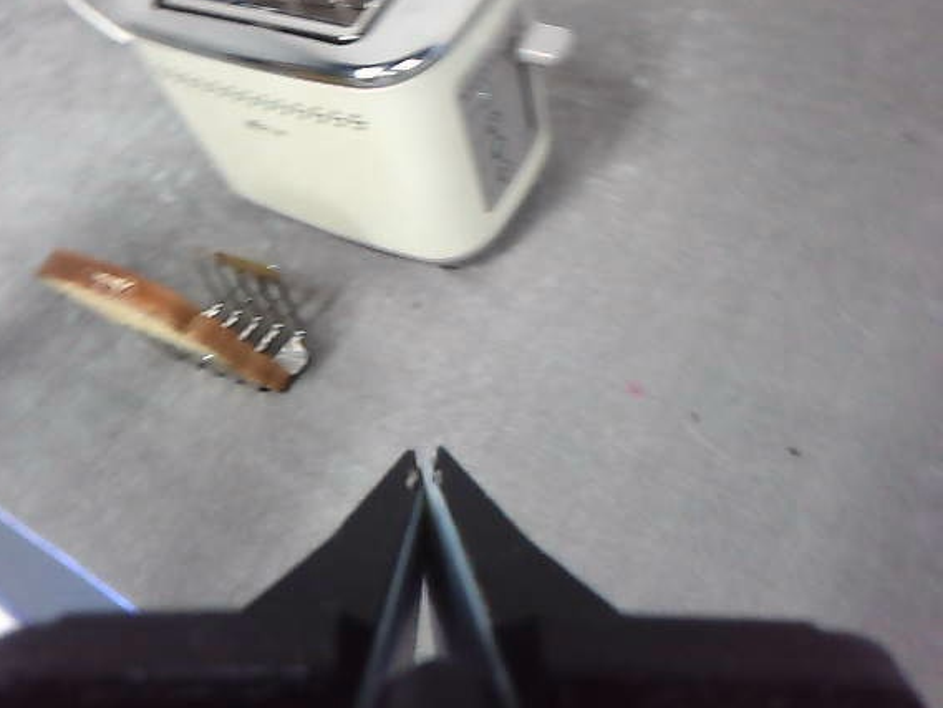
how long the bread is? Around 15.1 centimeters.
